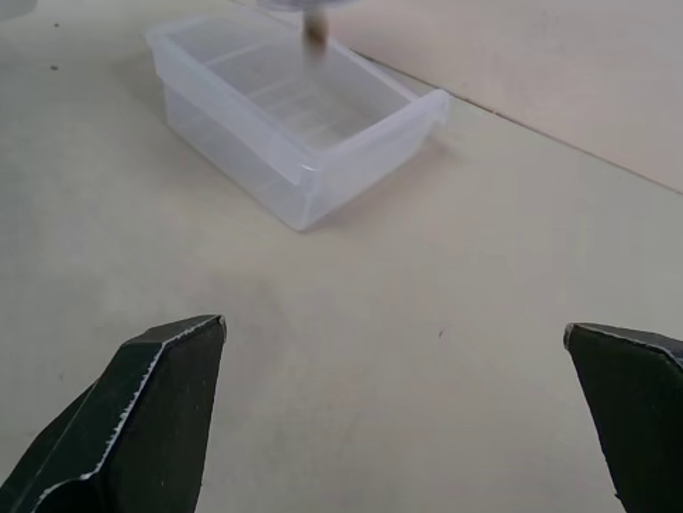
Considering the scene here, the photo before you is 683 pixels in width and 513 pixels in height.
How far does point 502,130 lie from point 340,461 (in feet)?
0.726

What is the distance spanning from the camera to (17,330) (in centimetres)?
18.5

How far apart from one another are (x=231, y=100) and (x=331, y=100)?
0.085 metres

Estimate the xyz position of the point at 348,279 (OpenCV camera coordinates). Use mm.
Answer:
(3, 10, 230)

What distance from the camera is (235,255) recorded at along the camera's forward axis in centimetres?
22.5

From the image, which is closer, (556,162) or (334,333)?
(334,333)

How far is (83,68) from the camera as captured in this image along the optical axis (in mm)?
274

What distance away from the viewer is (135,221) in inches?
8.84

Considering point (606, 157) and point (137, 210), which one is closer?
point (137, 210)

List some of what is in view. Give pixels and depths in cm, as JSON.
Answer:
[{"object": "box", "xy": [296, 113], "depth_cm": 28.0}]

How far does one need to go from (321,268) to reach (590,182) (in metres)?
0.177

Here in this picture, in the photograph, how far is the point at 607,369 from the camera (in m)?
0.087

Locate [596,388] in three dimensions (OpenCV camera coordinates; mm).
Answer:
(43, 22, 91)

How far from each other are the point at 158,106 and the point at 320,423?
0.564 feet

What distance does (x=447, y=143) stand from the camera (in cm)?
30.3

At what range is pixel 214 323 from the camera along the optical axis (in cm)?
9.8

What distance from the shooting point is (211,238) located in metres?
0.228

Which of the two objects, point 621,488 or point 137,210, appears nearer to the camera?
point 621,488
